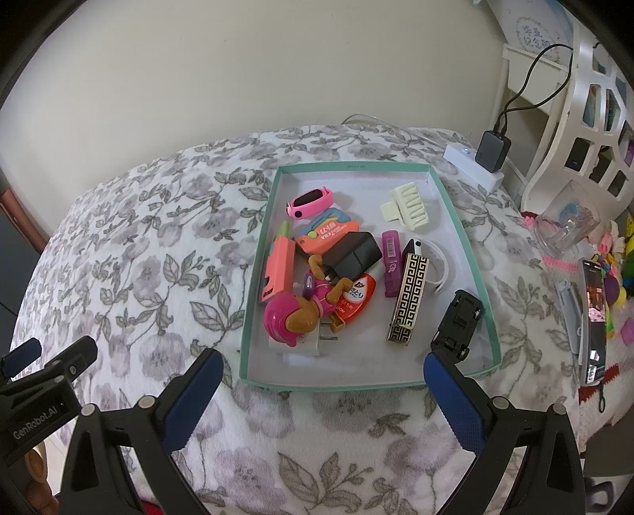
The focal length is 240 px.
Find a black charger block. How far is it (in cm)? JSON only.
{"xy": [355, 254], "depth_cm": 22.0}
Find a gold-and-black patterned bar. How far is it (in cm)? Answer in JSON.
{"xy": [408, 301], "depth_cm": 20.3}
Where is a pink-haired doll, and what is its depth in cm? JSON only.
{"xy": [291, 319], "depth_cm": 16.8}
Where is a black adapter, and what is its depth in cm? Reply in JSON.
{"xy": [491, 153], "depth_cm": 28.3}
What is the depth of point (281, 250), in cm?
23.8
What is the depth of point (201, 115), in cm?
44.8
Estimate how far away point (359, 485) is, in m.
0.150
